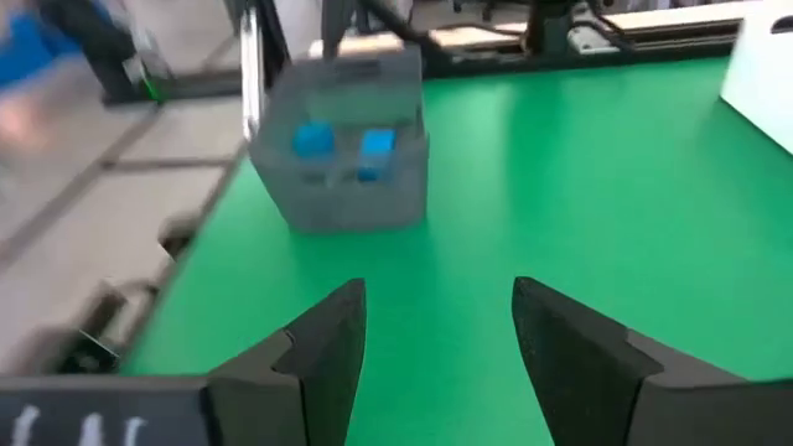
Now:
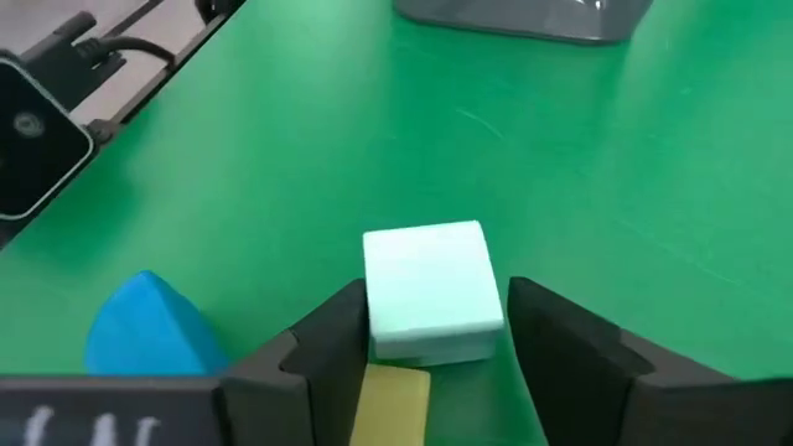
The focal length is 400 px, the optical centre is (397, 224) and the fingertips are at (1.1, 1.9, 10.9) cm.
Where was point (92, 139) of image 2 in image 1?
[117, 355]
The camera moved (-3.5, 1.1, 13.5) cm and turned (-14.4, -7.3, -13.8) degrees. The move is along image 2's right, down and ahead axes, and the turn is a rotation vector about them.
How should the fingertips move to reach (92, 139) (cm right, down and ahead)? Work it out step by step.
Match in image 1: (117, 355)
Lens distortion: small
Without the rotation = (117, 355) rotated by (14.4, 7.3, 13.8) degrees = (184, 189)
Disparity in x = 184 − 92 = 92 px
Pixels from centre = 184 − 397 = -213 px
Depth = (focal length × move right − pixels from centre × move ahead) ÷ disparity = (400 × (-3.5) − (-213) × 13.5) ÷ 92 = (-1400 − (-2875.5)) ÷ 92 = 1475.5 ÷ 92 = 16.0 cm
Right of the camera ≈ -12.4 cm
Down from the camera ≈ -3.5 cm
From the fingertips = (right, down, depth) − fingertips = (-12.4, -3.5, 16.0) − (1.1, 1.9, 10.9) = (-13.5, -5.4, 5.1) cm
Would closing now pinch that exact spot? no
